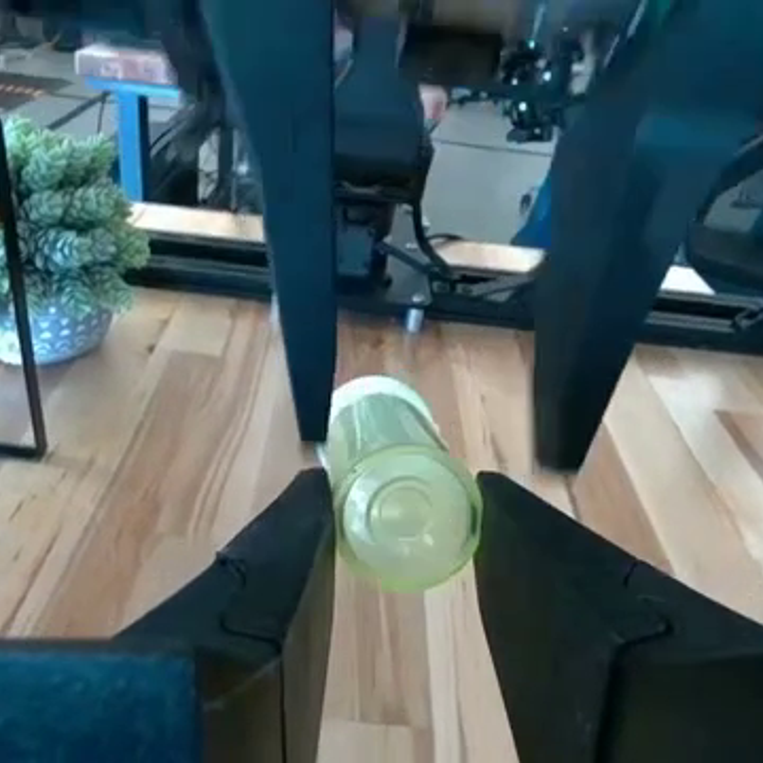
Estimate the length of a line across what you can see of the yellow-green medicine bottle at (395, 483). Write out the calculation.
Physical size ≈ 2.1 cm
Endpoints: (334, 494), (470, 470)
Apparent size = √((470 - 334)² + (494 - 470)²) = 138 px
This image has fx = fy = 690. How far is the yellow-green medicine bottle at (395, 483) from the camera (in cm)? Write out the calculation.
Depth = focal length × physical size / apparent size = 690 × 2.1 / 138 = 10.5 cm
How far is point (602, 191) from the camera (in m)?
0.112
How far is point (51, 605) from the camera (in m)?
0.297
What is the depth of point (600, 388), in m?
0.118
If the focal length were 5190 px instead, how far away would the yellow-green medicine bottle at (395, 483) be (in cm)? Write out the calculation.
Depth = focal length × physical size / apparent size = 5190 × 2.1 / 138 = 79.0 cm
